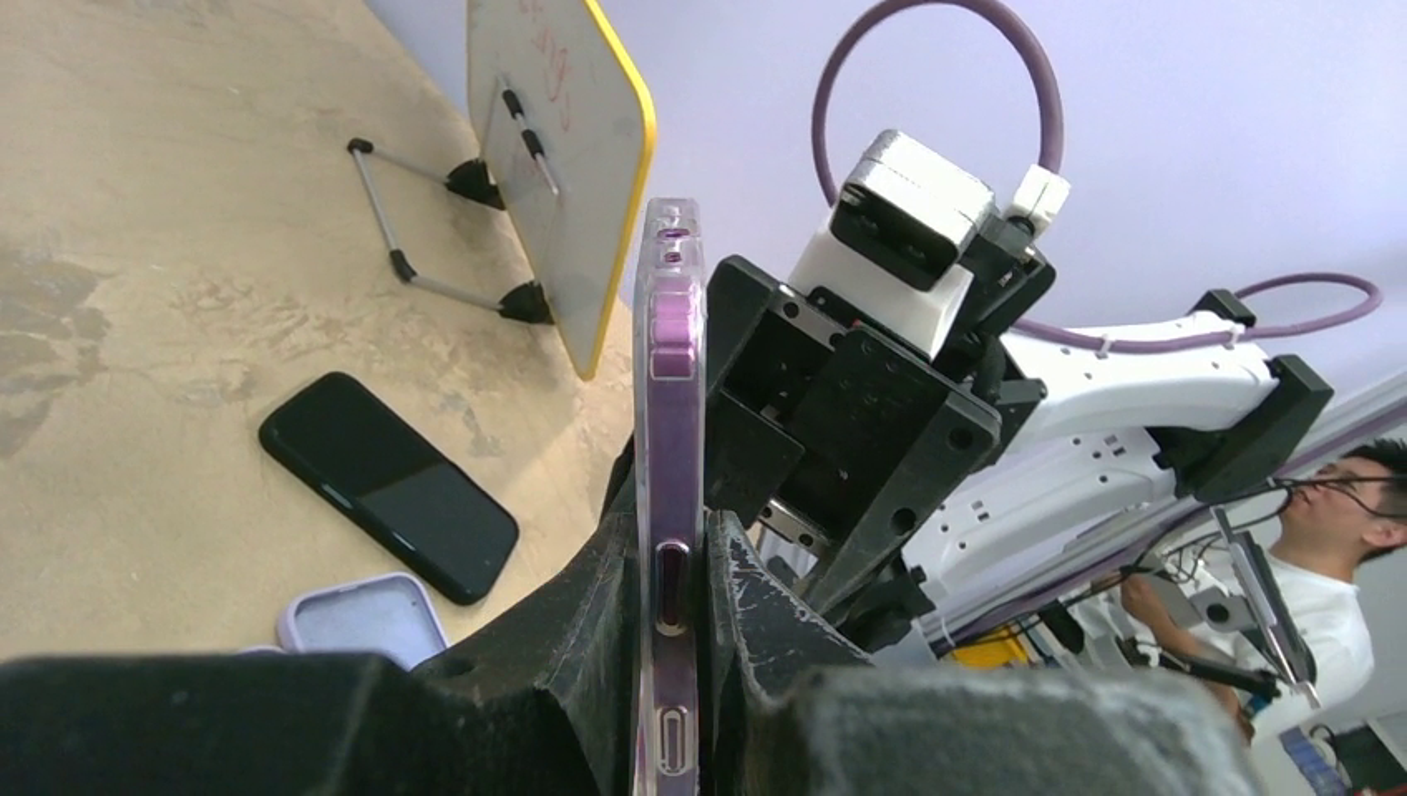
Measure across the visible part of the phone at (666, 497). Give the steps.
Real span: about 1.0 cm
Edges: (635, 497), (701, 497)
Apparent span = 701 - 635 = 66 px
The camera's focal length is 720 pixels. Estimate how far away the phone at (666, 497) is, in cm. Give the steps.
Depth = focal length * real span / apparent span = 720 * 1.0 / 66 = 10.9 cm
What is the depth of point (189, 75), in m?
0.483
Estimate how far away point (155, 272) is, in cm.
37.6
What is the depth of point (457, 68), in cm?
79.1
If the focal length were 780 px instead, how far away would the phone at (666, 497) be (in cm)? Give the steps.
Depth = focal length * real span / apparent span = 780 * 1.0 / 66 = 11.8 cm
